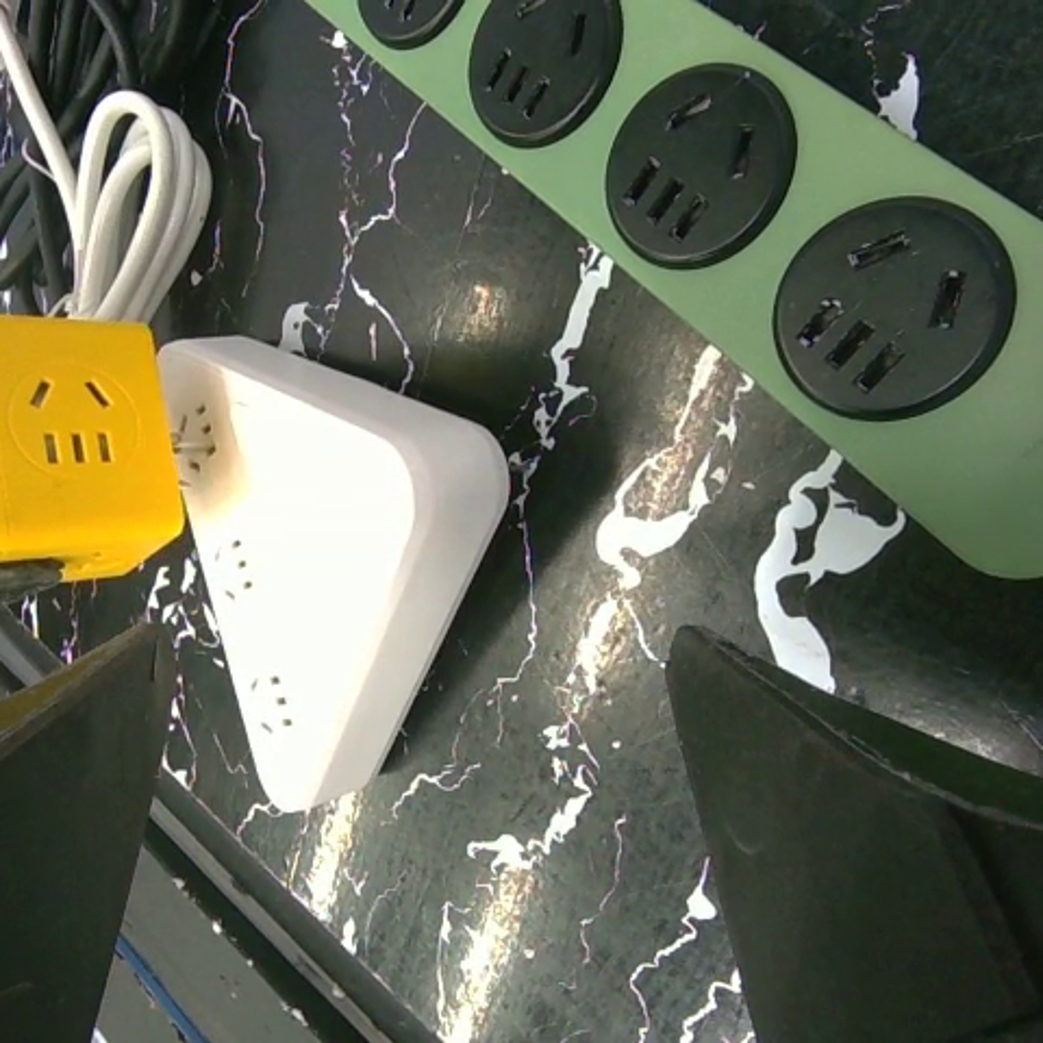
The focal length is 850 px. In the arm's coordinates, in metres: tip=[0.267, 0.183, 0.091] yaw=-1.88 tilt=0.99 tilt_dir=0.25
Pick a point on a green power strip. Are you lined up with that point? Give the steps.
Green power strip: at (1009, 472)
Spot straight below the gripper: (628, 587)
Error right in the picture: about 0.081 m
Error up in the picture: about 0.029 m
Picture right, in the arm's axes = (cos(yaw), sin(yaw)) = (cos(-1.88), sin(-1.88)) = (-0.304, -0.953)
Picture up, in the arm's axes = (-sin(yaw), cos(yaw)) = (0.953, -0.304)
Move = error right * picture right + error up * picture up = 0.081 * (-0.304, -0.953) + 0.029 * (0.953, -0.304) = (0.003, -0.086) m
Goal = tip + move = (0.267, 0.183) + (0.003, -0.086) = (0.270, 0.097) m
Length of the move = sqrt(0.003^2 + (-0.086)^2) = 0.086 m
Lined up (within 0.02 m)? 0.086 >= 0.02, so no
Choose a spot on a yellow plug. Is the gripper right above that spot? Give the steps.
Yellow plug: at (27, 422)
Spot straight below the gripper: (628, 587)
Error right in the picture: about -0.110 m
Error up in the picture: about 0.042 m
Picture right, in the arm's axes = (cos(yaw), sin(yaw)) = (cos(-1.88), sin(-1.88)) = (-0.304, -0.953)
Picture up, in the arm's axes = (-sin(yaw), cos(yaw)) = (0.953, -0.304)
Move = error right * picture right + error up * picture up = -0.110 * (-0.304, -0.953) + 0.042 * (0.953, -0.304) = (0.073, 0.092) m
Goal = tip + move = (0.267, 0.183) + (0.073, 0.092) = (0.340, 0.275) m
Length of the move = sqrt(0.073^2 + 0.092^2) = 0.117 m
Lined up (within 0.02 m)? 0.117 >= 0.02, so no
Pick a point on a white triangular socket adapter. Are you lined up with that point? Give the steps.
White triangular socket adapter: at (346, 500)
Spot straight below the gripper: (628, 587)
Error right in the picture: about -0.050 m
Error up in the picture: about 0.023 m
Picture right, in the arm's axes = (cos(yaw), sin(yaw)) = (cos(-1.88), sin(-1.88)) = (-0.304, -0.953)
Picture up, in the arm's axes = (-sin(yaw), cos(yaw)) = (0.953, -0.304)
Move = error right * picture right + error up * picture up = -0.050 * (-0.304, -0.953) + 0.023 * (0.953, -0.304) = (0.037, 0.041) m
Goal = tip + move = (0.267, 0.183) + (0.037, 0.041) = (0.304, 0.224) m
Length of the move = sqrt(0.037^2 + 0.041^2) = 0.055 m
Lined up (within 0.02 m)? 0.055 >= 0.02, so no
